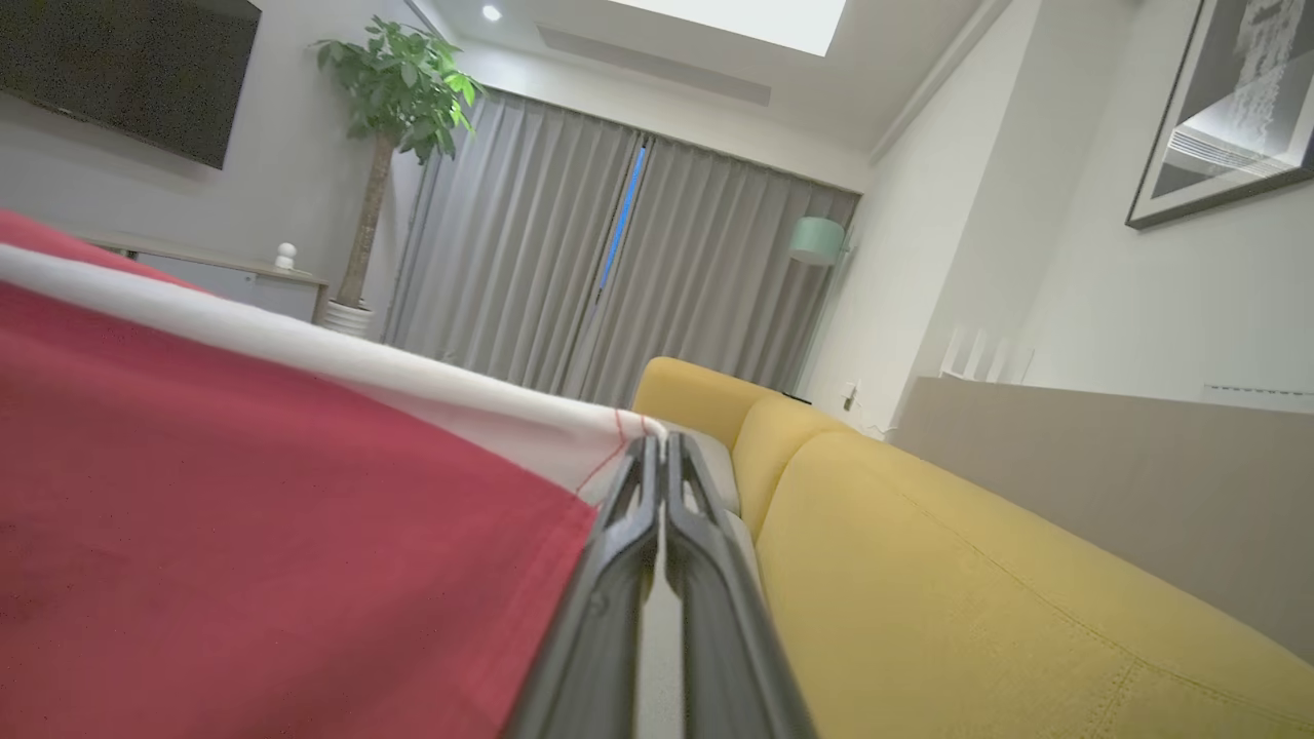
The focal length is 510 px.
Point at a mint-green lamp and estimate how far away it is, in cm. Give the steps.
Location: (818, 239)
Edges: (793, 234), (842, 249)
Apparent span = sqrt((842 - 793)**2 + (249 - 234)**2) = 51 px
Actual span ~ 28.1 cm
Depth = focal length * actual span / apparent span = 510 * 28.1 / 51 = 281.0 cm
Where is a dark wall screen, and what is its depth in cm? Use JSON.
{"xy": [122, 71], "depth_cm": 165.4}
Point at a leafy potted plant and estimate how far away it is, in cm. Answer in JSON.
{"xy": [395, 81], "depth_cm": 257.3}
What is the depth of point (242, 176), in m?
2.31
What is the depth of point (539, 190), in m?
3.47
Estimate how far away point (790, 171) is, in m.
3.25
